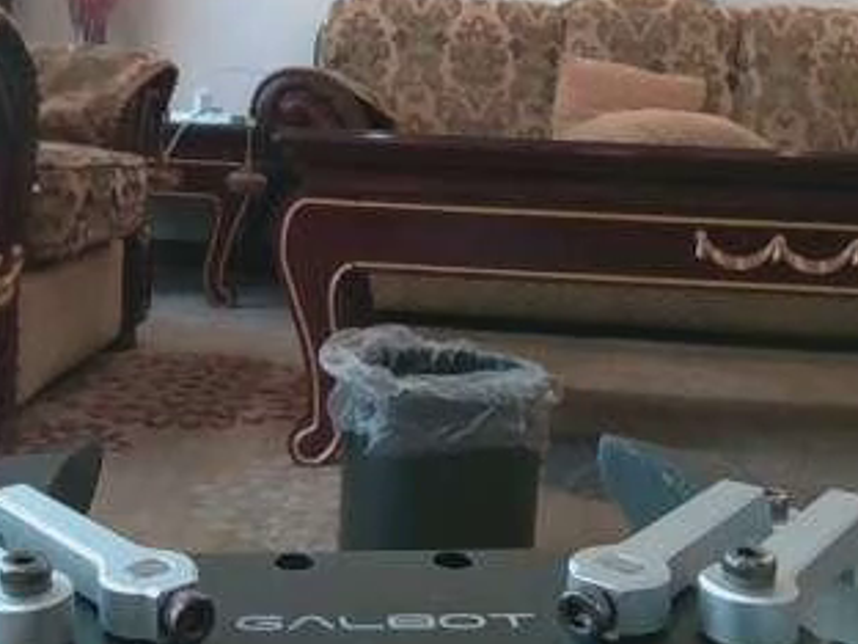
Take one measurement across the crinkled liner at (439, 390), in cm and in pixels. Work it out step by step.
Actual size ≈ 23.9 cm
Opposite edges: (334, 390), (559, 390)
Apparent size = 559 - 334 = 225 px
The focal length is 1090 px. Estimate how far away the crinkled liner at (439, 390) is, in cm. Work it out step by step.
Distance from the camera = focal length × actual size / apparent size = 1090 × 23.9 / 225 = 115.8 cm
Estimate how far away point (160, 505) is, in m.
1.47
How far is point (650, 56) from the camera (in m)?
3.34
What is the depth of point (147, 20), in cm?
382.0
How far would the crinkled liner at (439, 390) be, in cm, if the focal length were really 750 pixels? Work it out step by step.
Distance from the camera = focal length × actual size / apparent size = 750 × 23.9 / 225 = 79.7 cm
